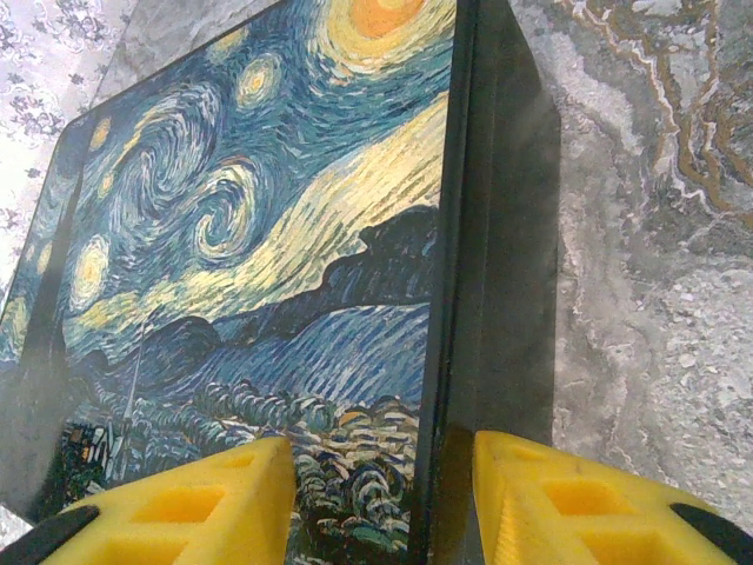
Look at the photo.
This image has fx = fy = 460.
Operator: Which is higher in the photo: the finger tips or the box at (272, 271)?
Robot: The box at (272, 271)
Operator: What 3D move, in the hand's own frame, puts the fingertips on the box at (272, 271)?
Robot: 2.8 centimetres to the left, 2.5 centimetres up, 3.8 centimetres forward
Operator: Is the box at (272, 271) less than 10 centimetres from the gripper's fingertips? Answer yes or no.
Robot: Yes
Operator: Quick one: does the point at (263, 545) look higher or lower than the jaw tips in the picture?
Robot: Lower
